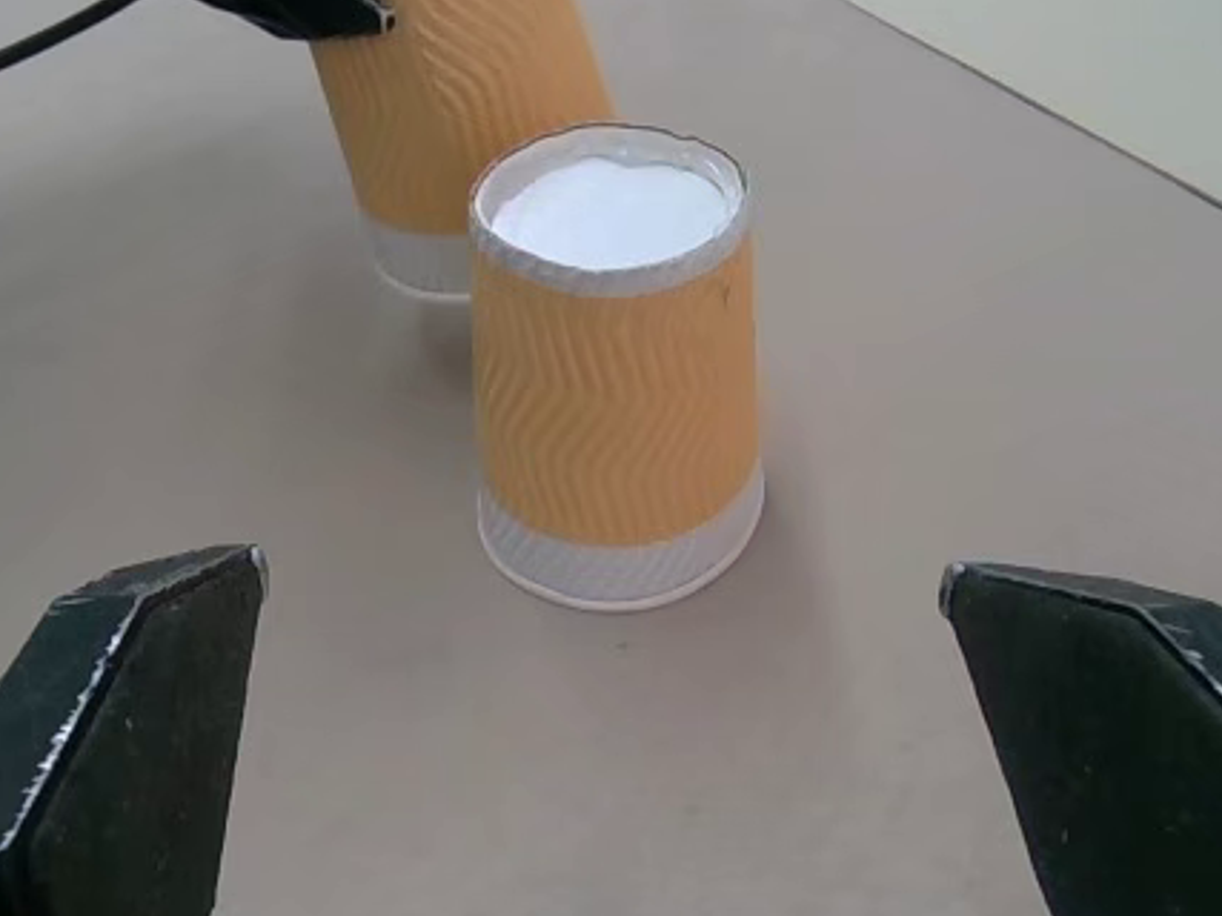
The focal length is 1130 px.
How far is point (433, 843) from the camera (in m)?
0.23
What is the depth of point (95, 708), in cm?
6.6
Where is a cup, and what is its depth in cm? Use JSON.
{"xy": [613, 342], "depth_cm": 21.9}
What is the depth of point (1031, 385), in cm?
30.8
